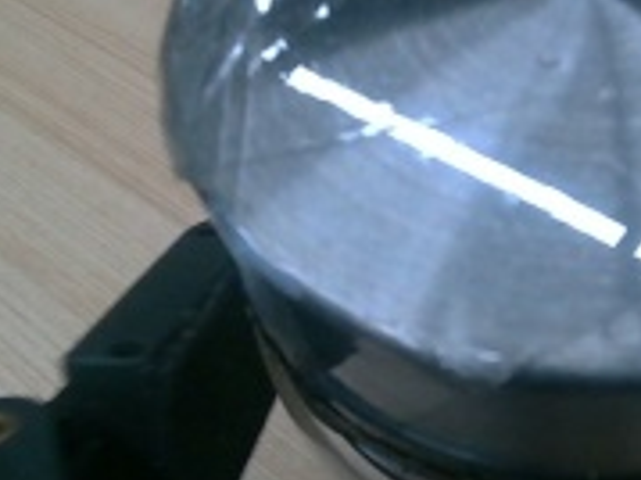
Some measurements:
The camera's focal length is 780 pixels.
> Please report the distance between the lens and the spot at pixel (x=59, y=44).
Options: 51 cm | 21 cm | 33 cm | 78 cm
21 cm
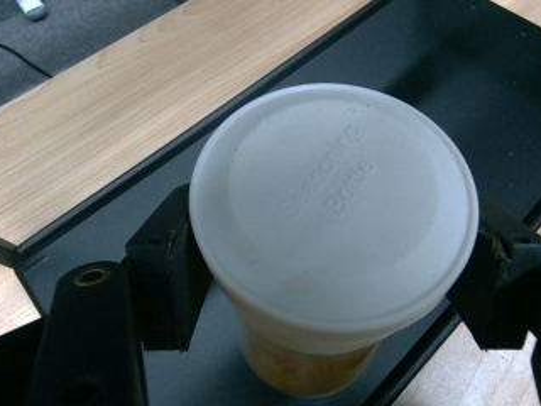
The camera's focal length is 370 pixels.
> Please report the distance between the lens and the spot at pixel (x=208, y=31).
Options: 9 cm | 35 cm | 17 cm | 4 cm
35 cm
